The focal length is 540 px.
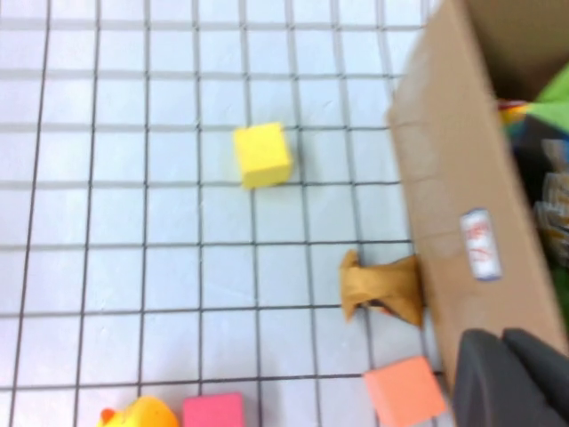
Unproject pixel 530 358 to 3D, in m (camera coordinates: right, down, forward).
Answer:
(0.046, 0.024, 0.100)

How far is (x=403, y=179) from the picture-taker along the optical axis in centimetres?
41.2

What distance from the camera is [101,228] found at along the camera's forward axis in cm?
39.0

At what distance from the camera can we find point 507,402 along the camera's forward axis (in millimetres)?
86

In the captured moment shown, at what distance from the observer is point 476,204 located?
29.7 cm

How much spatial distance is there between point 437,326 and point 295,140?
0.178 metres

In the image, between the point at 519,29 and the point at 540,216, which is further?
the point at 519,29

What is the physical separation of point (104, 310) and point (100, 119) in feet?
0.486

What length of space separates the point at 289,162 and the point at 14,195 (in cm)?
19.9

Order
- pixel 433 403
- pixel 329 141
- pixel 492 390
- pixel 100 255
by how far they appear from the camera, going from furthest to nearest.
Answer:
pixel 329 141, pixel 100 255, pixel 433 403, pixel 492 390

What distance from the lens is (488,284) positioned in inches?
11.68

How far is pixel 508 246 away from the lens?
10.71 inches

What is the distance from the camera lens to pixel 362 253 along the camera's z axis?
40.7cm

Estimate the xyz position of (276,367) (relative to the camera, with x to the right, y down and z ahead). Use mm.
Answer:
(-5, 98, 373)

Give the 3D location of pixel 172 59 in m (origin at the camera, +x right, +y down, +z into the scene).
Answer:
(-0.089, -0.136, 0.441)

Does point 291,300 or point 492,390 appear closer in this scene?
point 492,390

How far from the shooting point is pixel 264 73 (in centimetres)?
44.8

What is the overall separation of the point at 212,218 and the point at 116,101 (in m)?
0.121

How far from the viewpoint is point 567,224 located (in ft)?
0.871

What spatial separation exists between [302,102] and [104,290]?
0.213 metres

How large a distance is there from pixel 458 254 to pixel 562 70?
187mm

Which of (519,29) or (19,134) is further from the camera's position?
(19,134)

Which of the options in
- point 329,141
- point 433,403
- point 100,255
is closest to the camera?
point 433,403
